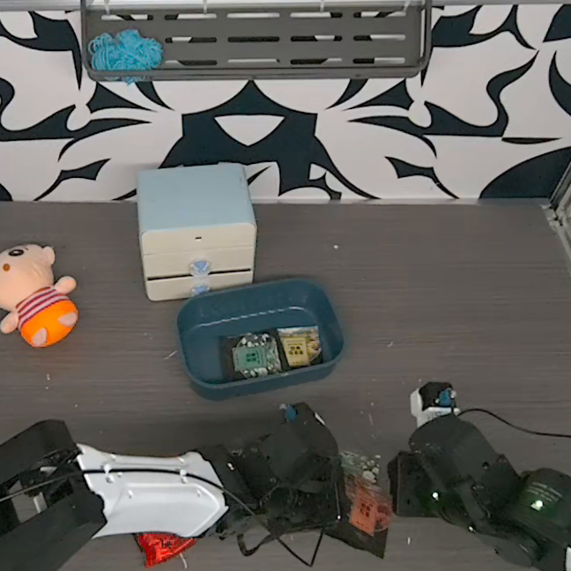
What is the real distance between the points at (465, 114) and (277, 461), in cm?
74.3
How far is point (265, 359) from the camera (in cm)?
100.6
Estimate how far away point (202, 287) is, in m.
1.058
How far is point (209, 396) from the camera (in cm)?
95.7
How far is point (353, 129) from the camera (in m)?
1.147
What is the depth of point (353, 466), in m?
0.907
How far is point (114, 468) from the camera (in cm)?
53.1
